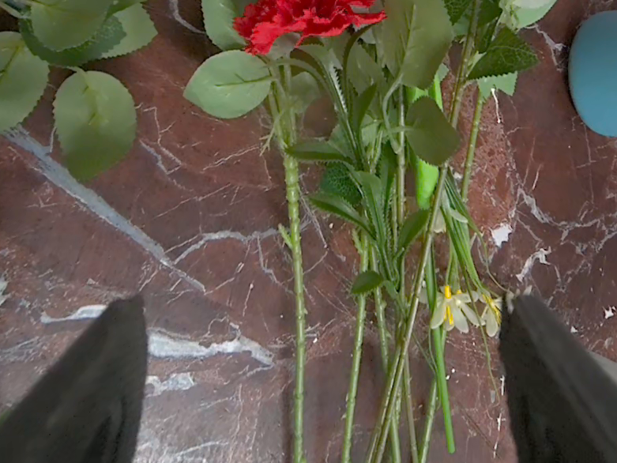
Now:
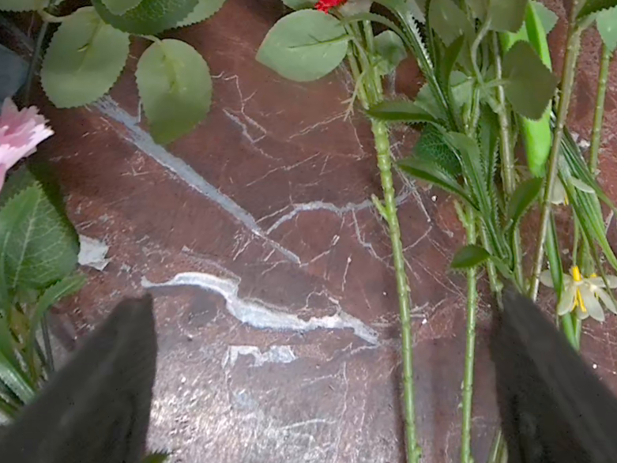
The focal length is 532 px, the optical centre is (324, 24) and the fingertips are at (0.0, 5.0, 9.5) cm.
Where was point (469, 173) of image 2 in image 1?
[369, 206]
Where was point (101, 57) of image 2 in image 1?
[17, 85]
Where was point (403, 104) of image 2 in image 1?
[317, 144]
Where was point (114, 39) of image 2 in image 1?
[32, 66]
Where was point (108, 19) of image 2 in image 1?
[38, 51]
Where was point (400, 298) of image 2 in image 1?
[297, 320]
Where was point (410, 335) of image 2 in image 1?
[303, 354]
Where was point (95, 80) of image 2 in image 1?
[9, 109]
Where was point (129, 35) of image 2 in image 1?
[50, 65]
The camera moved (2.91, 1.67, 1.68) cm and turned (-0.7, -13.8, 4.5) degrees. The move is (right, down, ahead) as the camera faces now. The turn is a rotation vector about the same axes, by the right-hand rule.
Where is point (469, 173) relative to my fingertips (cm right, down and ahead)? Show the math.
Match in image 1: (369, 206)
Lens distortion: small
Corrected for the turn = (369, 206) rotated by (0.7, 13.8, -4.5) degrees = (518, 199)
Parallax in x = 518 − 469 = 49 px
Pixels from centre = 518 − 324 = 194 px
Depth = (focal length × move right − pixels from centre × move ahead) ÷ parallax = (532 × 2.91 − 194 × 1.68) ÷ 49 = (1548.12 − 325.92) ÷ 49 = 1222.2 ÷ 49 = 24.9 cm
Right of the camera ≈ 6.8 cm
Down from the camera ≈ 6.6 cm
Offset = (right, down, depth) − fingertips = (6.8, 6.6, 24.9) − (0.0, 5.0, 9.5) = (6.8, 1.6, 15.4) cm
If I closed now, would that point be between the fingertips? no
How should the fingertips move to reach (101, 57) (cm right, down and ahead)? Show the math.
Match in image 1: (17, 85)
Lens distortion: small
Corrected for the turn = (17, 85) rotated by (0.7, 13.8, -4.5) degrees = (174, 90)
Parallax in x = 174 − 101 = 73 px
Pixels from centre = 174 − 324 = -150 px
Depth = (focal length × move right − pixels from centre × move ahead) ÷ parallax = (532 × 2.91 − (-150) × 1.68) ÷ 73 = (1548.12 − (-252)) ÷ 73 = 1800.12 ÷ 73 = 24.7 cm
Right of the camera = (x − centre x) × depth ÷ focal length = (101 − 324) × 24.7 ÷ 532 = -10.4 cm
Down from the camera = (y − centre y) × depth ÷ focal length = (57 − 24) × 24.7 ÷ 532 = 1.5 cm
Offset = (right, down, depth) − fingertips = (-10.4, 1.5, 24.7) − (0.0, 5.0, 9.5) = (-10.4, -3.5, 15.2) cm
If I closed now, would that point be between the fingertips? no
